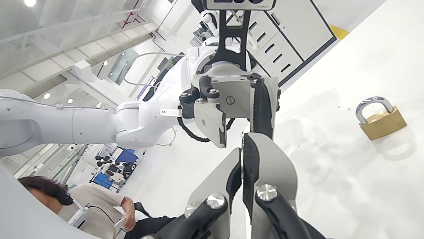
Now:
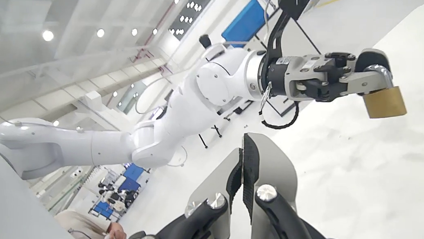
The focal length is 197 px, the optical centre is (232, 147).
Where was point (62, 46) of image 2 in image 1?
[45, 12]
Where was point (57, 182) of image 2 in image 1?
[54, 155]
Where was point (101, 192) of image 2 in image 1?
[99, 164]
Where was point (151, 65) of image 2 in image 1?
[142, 31]
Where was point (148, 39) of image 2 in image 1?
[137, 1]
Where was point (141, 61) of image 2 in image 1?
[131, 26]
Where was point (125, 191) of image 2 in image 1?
[122, 163]
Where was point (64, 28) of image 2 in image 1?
out of view
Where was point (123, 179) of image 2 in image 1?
[120, 151]
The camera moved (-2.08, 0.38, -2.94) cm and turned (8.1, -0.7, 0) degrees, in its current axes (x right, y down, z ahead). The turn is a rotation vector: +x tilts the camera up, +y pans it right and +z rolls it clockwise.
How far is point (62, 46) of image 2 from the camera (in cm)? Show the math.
Match in image 1: (45, 12)
Lens distortion: too large to triangulate
Depth ≈ 338.4 cm
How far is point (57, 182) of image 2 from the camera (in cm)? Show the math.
Match in image 1: (54, 155)
Lens distortion: too large to triangulate
Depth ≈ 452.2 cm
